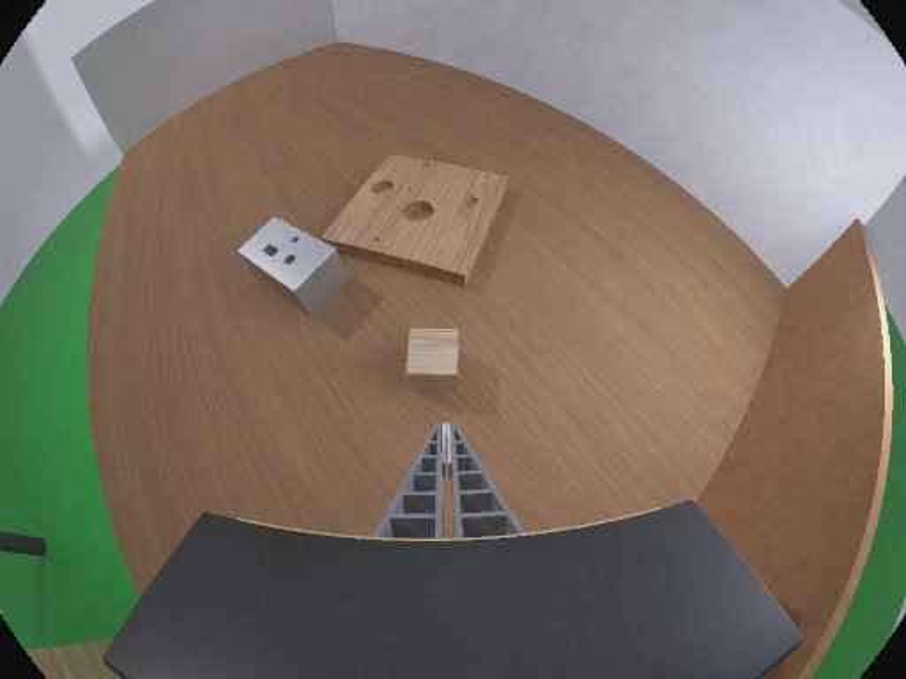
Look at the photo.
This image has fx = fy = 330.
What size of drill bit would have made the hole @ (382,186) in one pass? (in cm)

3

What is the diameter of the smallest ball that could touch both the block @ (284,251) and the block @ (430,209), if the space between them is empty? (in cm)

2

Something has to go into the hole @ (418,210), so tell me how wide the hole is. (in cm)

4

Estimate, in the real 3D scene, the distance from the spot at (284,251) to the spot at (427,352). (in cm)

21

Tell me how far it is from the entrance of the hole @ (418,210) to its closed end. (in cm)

2

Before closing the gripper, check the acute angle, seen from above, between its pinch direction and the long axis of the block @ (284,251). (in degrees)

34

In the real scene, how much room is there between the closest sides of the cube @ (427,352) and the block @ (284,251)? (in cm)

12

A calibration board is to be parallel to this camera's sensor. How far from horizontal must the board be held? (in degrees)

26

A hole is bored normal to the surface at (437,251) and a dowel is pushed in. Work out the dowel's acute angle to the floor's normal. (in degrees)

0

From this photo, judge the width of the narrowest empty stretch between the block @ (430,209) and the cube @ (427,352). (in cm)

8

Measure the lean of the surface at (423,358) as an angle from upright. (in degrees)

90

